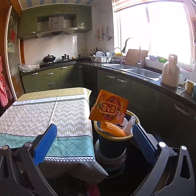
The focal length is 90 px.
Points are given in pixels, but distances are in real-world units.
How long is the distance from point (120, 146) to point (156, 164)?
1.361 ft

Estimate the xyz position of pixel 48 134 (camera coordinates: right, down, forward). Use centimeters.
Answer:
(-5.2, 3.9, 8.2)

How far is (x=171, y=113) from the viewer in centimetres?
47.3

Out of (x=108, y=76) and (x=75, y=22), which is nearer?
(x=108, y=76)

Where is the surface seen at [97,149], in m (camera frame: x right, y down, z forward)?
(-0.001, 0.331, 0.533)

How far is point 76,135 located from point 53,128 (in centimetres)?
23.0

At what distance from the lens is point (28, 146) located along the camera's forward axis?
56 millimetres

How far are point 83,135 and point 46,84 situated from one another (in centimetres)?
189.7

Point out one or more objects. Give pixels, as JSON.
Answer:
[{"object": "orange mesh wrapper", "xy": [115, 130]}]

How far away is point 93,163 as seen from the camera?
0.217 metres

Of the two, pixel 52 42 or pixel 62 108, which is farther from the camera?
pixel 52 42

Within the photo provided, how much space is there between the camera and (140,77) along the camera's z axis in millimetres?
713

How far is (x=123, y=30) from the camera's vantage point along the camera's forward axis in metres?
1.390

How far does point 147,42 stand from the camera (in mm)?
1080

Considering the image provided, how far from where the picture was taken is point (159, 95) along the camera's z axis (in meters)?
0.544

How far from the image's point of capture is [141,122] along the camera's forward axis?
29.57 inches

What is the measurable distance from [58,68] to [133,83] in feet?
5.433

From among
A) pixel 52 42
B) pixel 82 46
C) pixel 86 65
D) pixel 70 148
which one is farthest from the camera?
pixel 82 46
